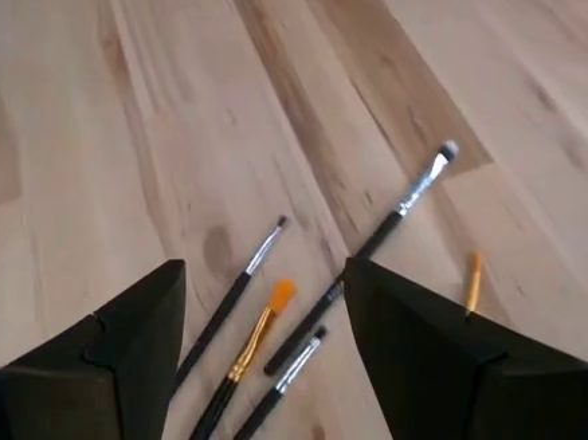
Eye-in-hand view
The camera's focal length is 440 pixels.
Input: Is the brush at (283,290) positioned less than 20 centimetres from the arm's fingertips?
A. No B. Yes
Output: B. Yes
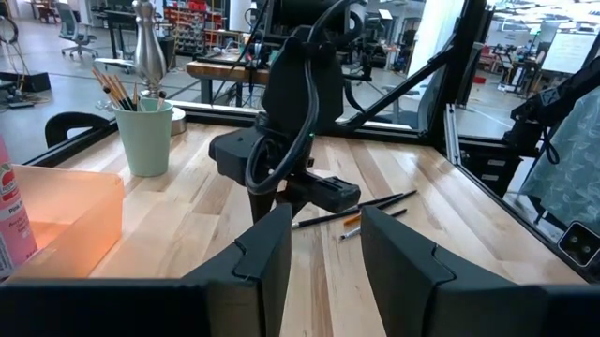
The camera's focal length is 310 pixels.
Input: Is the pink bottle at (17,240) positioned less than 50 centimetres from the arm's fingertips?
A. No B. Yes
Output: B. Yes
